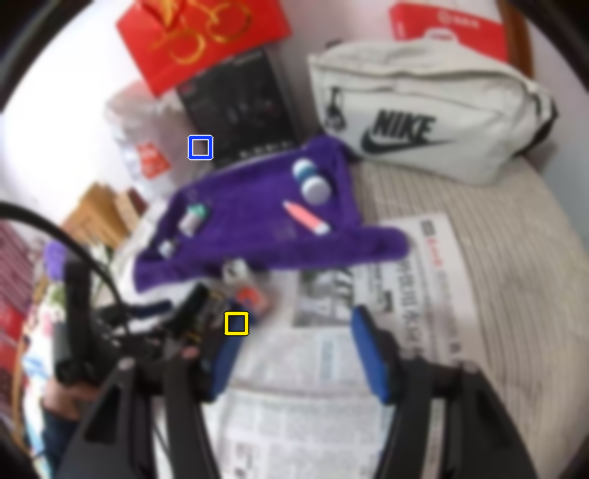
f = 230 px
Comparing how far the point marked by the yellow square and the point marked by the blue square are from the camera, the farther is the point marked by the blue square.
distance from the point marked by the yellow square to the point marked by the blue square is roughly 493 mm
